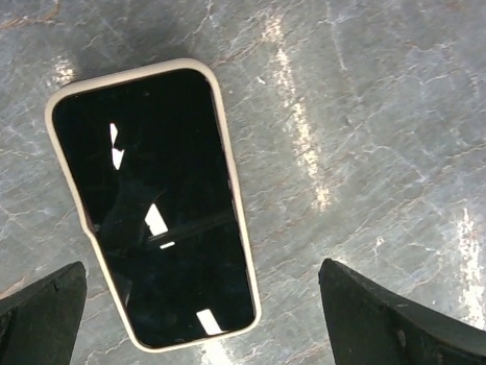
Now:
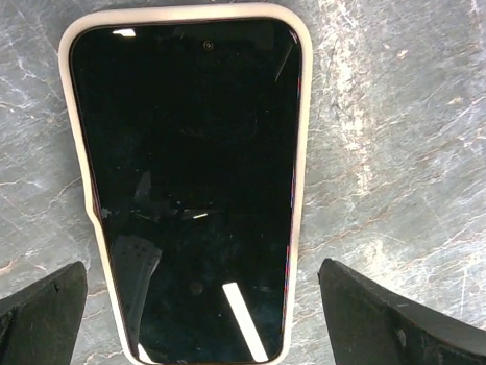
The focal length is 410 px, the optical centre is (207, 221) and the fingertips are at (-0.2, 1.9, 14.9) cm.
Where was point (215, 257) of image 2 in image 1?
[185, 245]
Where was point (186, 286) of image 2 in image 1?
[169, 274]
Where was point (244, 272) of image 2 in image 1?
[210, 254]
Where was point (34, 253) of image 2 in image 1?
[43, 268]
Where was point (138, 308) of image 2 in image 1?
[132, 299]
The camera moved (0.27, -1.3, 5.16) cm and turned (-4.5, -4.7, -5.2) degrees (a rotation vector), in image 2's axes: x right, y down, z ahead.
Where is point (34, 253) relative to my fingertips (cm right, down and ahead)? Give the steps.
Same point in image 1: (43, 268)
Lens distortion: small
Without the rotation = (43, 268) rotated by (4.5, 4.7, 5.2) degrees = (79, 222)
Disparity in x = 79 - 34 = 45 px
Pixels from centre = 79 - 207 = -128 px
Depth = (focal length * move right - pixels from centre * move ahead) / disparity = (410 * 0.27 - (-128) * 5.16) / 45 = (110.7 - (-660.48)) / 45 = 771.18 / 45 = 17.1 cm
Right of the camera = (x - centre x) * depth / focal length = (34 - 207) * 17.1 / 410 = -7.2 cm
Down from the camera = (y - centre y) * depth / focal length = (253 - 221) * 17.1 / 410 = 1.3 cm
Offset = (right, down, depth) - fingertips = (-7.2, 1.3, 17.1) - (-0.2, 1.9, 14.9) = (-7.0, -0.6, 2.2) cm
Between the fingers? no
